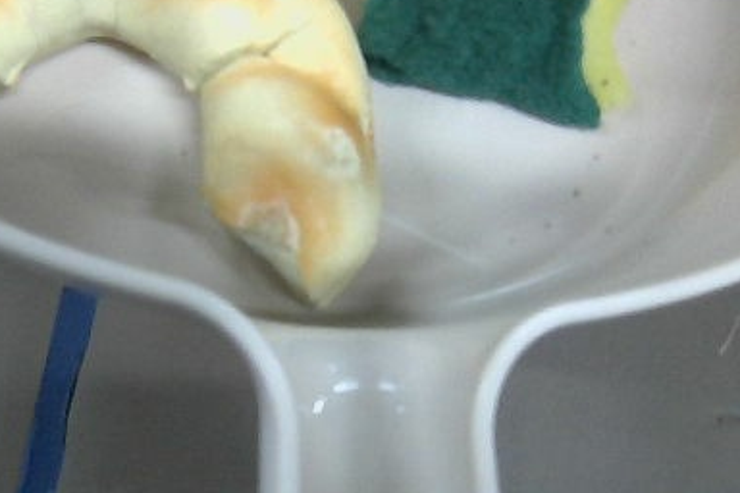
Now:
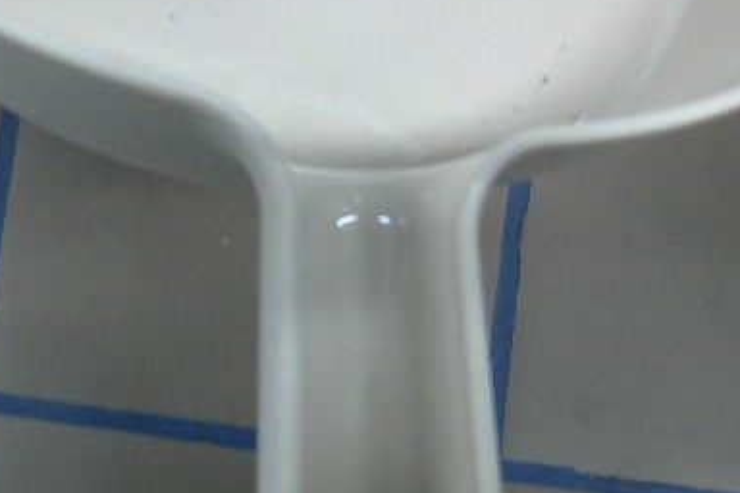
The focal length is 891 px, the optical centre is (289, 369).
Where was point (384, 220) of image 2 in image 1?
moved
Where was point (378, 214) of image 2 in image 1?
moved
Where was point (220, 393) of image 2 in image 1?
out of view
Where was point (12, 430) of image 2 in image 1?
out of view
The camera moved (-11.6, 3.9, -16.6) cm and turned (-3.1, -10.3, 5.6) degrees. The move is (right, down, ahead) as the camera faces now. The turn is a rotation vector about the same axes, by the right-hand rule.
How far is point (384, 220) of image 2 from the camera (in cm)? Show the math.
In image 1: it moved, so can't triangulate
Estimated depth ≈ 14.2 cm
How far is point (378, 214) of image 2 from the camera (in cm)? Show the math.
In image 1: it moved, so can't triangulate
Estimated depth ≈ 14.2 cm
